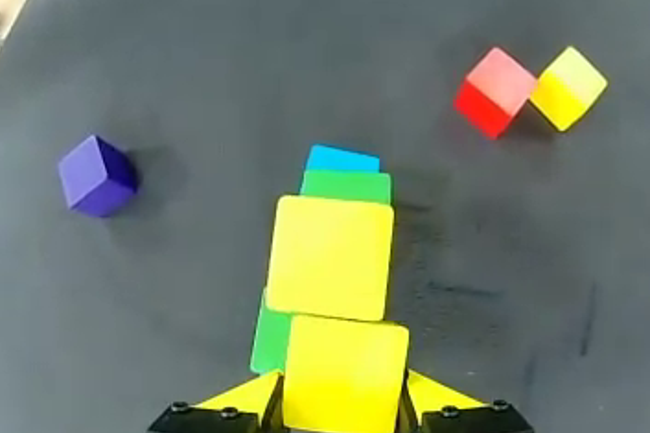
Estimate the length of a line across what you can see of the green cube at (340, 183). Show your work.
Actual span ≈ 2.9 cm
Opposite edges: (303, 180), (391, 189)
Span in pixels = √((391 − 303)² + (189 − 180)²) = 88 px
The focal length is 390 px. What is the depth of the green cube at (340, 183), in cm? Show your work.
Distance = focal length × actual span ÷ span in pixels = 390 × 2.9 ÷ 88 = 12.9 cm
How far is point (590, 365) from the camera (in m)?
0.17
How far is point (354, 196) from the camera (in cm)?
12.5
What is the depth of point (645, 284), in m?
0.18
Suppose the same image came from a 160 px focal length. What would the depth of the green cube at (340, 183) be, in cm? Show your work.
Distance = focal length × actual span ÷ span in pixels = 160 × 2.9 ÷ 88 = 5.3 cm
